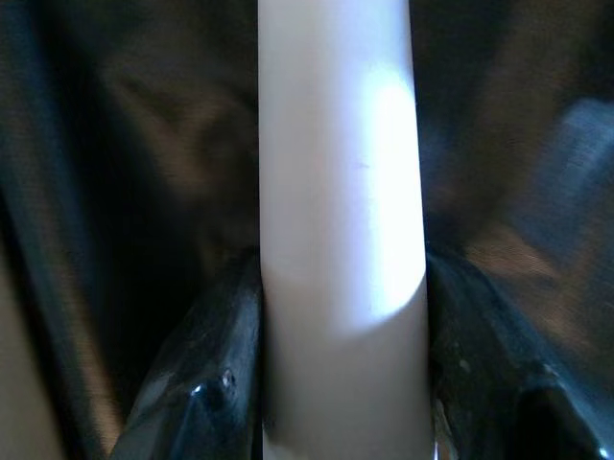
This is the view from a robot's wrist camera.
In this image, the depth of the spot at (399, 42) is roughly 3.1 in.
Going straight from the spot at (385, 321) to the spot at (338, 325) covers 0.3 in.
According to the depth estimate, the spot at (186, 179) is 3.7 in from the camera.
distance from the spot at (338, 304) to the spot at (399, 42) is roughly 2.1 in
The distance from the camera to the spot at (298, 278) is 2.9 in.
